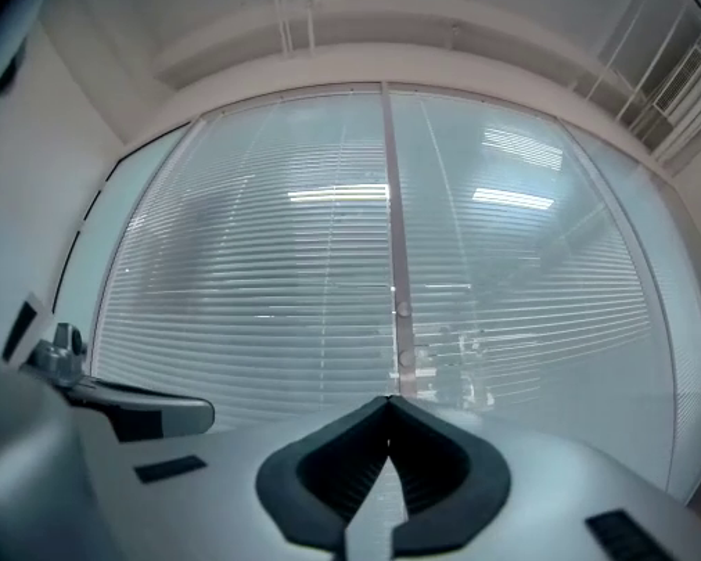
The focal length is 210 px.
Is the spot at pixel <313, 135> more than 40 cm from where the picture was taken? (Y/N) Y
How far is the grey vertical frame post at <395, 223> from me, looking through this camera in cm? 52.3 cm
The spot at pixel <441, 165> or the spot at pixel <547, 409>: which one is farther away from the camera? the spot at pixel <441, 165>
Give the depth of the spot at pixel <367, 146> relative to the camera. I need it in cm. 68.8 cm
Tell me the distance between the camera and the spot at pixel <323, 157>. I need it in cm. 68.4 cm
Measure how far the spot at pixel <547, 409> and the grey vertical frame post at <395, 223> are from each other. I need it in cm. 59.3 cm
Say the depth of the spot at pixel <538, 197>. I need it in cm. 53.6 cm
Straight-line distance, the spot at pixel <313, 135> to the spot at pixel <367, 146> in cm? 24.0 cm
